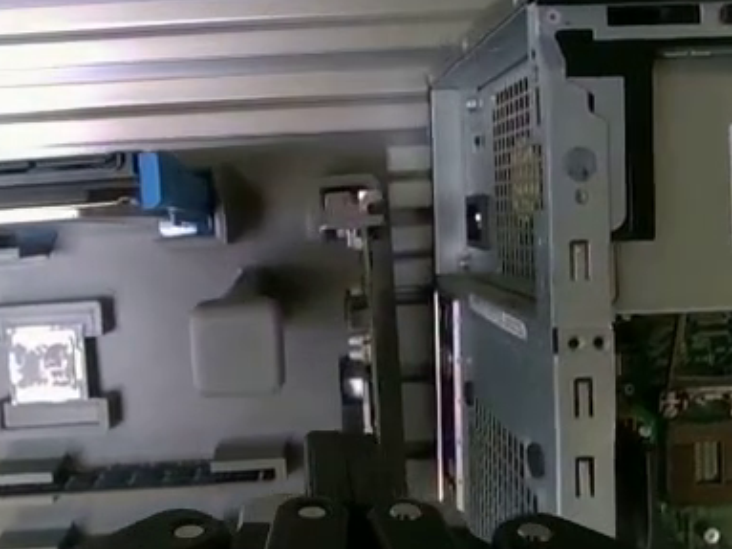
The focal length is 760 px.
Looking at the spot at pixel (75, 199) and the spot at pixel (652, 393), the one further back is the spot at pixel (652, 393).
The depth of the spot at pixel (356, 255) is thirty-seven centimetres.
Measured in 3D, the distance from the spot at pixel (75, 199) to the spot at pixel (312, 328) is seventeen centimetres.
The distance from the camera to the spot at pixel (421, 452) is thirty-nine centimetres.
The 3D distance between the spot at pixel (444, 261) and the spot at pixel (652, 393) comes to twelve centimetres.
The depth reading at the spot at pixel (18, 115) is thirty-six centimetres.
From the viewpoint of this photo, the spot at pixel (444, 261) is thirty-seven centimetres away.
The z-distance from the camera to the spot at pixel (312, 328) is thirty-seven centimetres.
